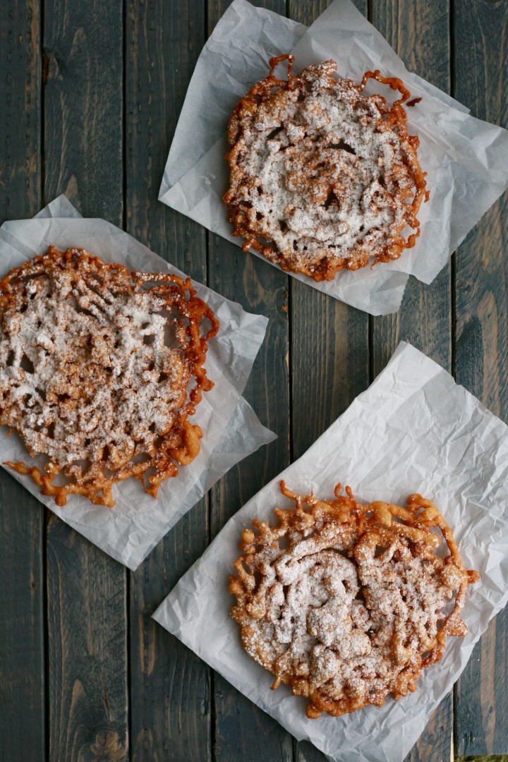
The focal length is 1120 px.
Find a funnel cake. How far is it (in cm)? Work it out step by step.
Location: (348, 598)
Endpoints: (233, 619), (476, 573)
Span in the image = √((476 - 233)² + (619 - 573)²) = 247 px
True span ≈ 17.5 cm
Distance = focal length × true span / span in the image = 1120 × 17.5 / 247 = 79.4 cm
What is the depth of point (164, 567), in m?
0.819
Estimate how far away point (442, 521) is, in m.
0.803
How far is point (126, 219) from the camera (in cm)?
82.6
